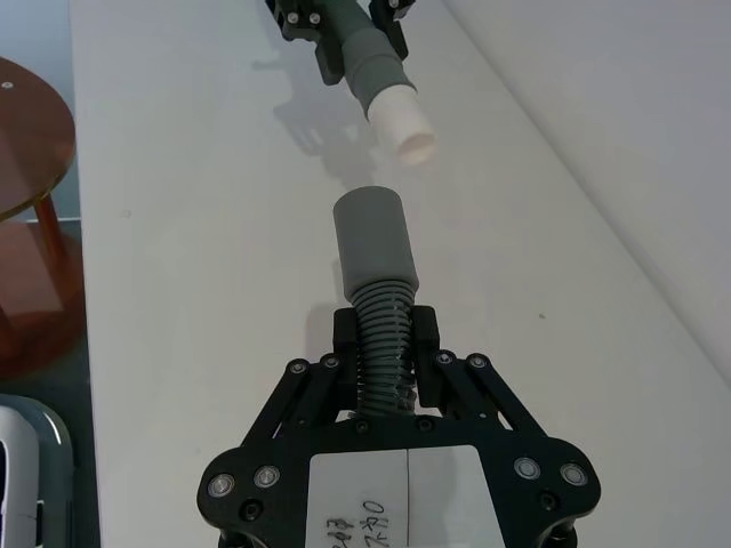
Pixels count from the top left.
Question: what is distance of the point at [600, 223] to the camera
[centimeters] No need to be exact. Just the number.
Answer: 41

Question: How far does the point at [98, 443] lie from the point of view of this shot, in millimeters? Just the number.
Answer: 232

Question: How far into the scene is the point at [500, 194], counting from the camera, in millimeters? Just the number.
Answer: 404

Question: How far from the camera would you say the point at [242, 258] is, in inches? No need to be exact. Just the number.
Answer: 12

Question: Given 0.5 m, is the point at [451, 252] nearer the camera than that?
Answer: Yes.

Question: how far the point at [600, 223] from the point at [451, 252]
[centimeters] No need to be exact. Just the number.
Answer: 16

